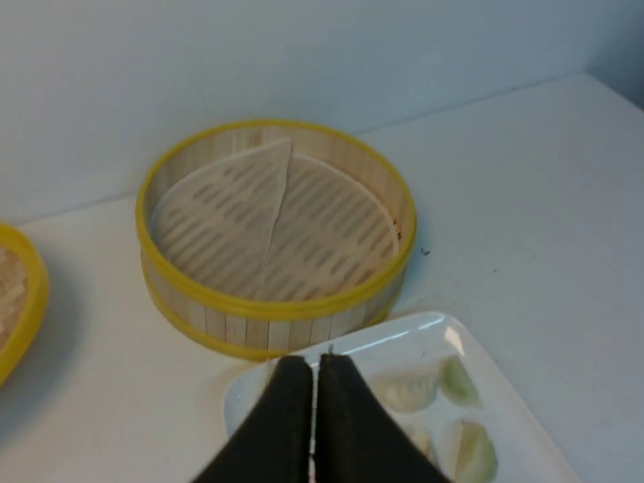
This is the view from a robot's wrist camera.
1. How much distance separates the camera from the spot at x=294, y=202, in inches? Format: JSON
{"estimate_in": 24}
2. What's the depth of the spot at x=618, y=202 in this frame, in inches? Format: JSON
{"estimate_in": 29}
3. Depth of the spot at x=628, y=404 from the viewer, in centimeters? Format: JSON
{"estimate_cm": 53}
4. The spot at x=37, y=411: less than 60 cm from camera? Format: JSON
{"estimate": true}
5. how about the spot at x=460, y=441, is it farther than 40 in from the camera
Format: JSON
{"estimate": false}
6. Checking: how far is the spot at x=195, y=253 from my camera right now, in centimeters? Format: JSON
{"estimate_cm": 55}
